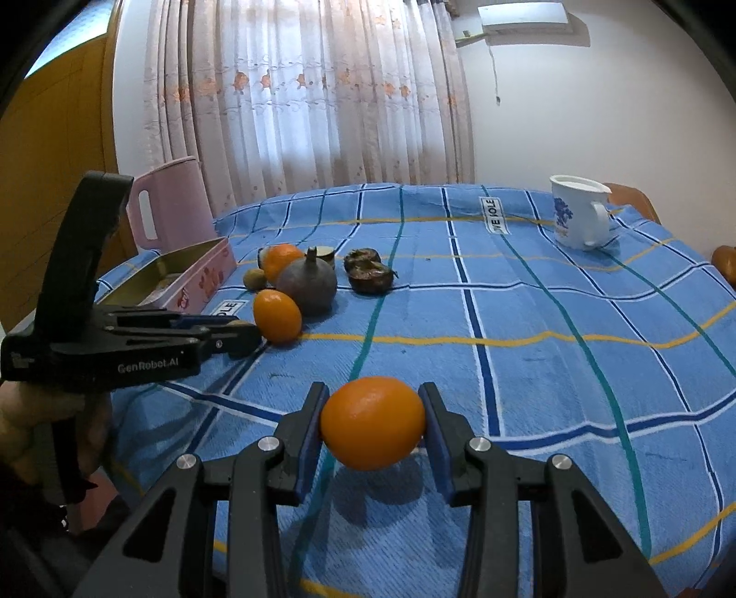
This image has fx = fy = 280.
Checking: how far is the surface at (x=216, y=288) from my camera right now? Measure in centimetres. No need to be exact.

31 cm

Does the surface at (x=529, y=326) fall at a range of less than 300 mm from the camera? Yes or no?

Yes

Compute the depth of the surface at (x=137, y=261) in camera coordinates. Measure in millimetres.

473 mm

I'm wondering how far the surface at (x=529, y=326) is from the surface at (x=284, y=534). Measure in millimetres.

193 mm

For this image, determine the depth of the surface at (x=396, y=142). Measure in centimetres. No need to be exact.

157 cm

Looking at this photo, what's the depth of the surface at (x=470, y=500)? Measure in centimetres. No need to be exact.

6 cm

